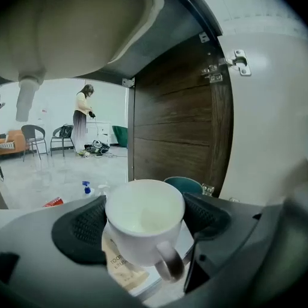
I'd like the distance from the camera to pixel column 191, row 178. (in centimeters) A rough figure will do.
approx. 23 cm
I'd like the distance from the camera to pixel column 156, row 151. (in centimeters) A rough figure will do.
approx. 33 cm
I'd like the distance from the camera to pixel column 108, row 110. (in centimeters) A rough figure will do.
approx. 273 cm
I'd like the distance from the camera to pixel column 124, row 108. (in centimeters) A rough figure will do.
approx. 313 cm
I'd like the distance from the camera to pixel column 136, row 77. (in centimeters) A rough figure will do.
approx. 36 cm
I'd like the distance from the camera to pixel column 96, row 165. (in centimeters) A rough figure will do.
approx. 111 cm
